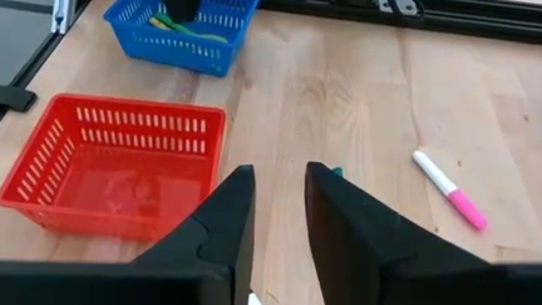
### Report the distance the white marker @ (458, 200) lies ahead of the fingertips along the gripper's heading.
About 20.9 cm.

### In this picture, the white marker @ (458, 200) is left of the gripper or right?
Right.

